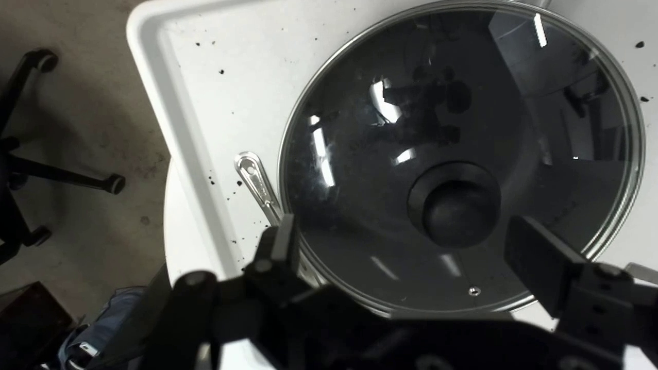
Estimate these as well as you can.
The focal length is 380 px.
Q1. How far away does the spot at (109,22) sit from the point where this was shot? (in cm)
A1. Approximately 118.0 cm

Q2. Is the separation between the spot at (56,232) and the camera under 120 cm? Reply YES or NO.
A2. NO

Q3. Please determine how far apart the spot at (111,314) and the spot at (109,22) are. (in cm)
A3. Approximately 101.5 cm

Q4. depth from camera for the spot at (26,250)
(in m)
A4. Approximately 1.601 m

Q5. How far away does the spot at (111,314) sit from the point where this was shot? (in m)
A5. Approximately 1.393 m

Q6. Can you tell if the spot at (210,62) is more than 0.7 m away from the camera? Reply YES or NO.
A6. NO

